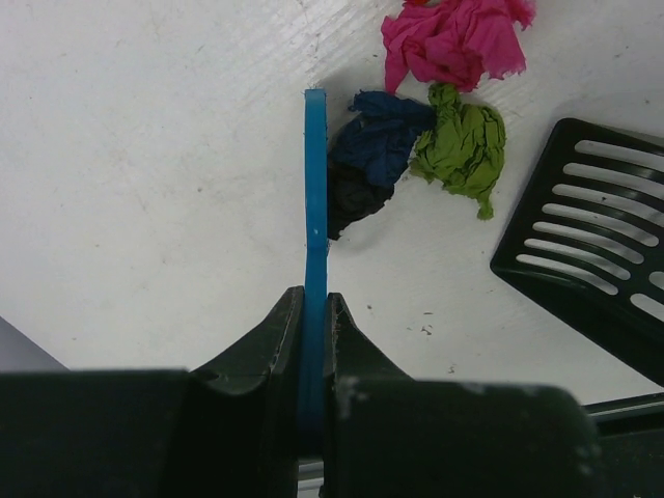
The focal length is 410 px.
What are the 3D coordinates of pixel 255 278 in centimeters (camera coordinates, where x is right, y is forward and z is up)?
(-5.2, 28.6, -1.7)

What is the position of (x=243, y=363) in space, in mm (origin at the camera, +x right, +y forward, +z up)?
(-17, 79, -21)

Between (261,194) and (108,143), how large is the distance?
101mm

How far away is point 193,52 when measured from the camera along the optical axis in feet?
0.672

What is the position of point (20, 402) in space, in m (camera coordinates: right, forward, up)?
(-0.025, 0.033, -0.012)

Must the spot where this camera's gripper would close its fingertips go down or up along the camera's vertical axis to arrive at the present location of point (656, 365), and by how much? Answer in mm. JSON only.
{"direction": "down", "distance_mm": 49}

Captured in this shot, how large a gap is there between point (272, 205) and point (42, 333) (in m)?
0.305

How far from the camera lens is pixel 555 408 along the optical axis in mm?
34

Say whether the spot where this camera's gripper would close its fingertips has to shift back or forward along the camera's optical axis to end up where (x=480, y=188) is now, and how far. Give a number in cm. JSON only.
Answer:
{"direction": "forward", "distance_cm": 5.6}

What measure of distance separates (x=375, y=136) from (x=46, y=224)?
0.259 metres

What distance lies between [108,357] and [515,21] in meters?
0.417

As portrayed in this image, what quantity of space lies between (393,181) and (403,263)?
0.207 feet

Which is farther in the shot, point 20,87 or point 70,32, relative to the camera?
point 20,87

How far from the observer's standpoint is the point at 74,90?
0.232 metres

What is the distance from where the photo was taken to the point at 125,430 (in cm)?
3.2

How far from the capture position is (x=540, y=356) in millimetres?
270

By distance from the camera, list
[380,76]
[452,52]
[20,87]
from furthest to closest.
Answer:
[20,87], [380,76], [452,52]

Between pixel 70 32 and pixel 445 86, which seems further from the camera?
pixel 70 32

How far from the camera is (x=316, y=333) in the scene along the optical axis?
0.339 feet

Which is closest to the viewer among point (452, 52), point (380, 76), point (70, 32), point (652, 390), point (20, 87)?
point (452, 52)

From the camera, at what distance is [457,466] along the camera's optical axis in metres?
0.030

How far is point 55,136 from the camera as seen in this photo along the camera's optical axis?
0.833 ft

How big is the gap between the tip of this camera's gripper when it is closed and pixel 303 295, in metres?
0.020

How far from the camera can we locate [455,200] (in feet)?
0.721

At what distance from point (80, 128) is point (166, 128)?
2.35 inches

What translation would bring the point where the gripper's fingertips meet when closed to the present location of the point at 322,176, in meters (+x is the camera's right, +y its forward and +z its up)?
(0.002, -0.012, 0.043)

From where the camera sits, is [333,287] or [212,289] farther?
[212,289]
